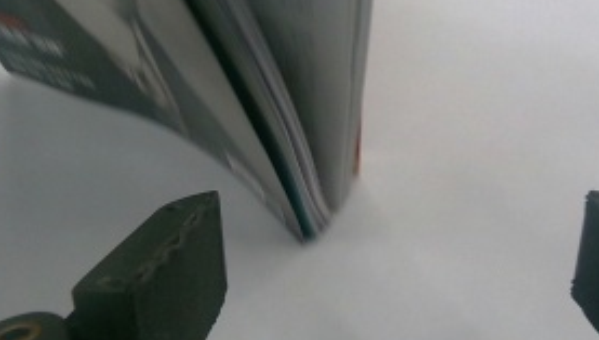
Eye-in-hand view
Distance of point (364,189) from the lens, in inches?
8.6in

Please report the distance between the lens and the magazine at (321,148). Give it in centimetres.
16.5cm

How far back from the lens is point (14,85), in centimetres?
28.4cm

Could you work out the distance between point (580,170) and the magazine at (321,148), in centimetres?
13.7cm

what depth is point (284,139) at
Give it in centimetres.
15.4cm

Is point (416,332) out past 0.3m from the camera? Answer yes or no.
no

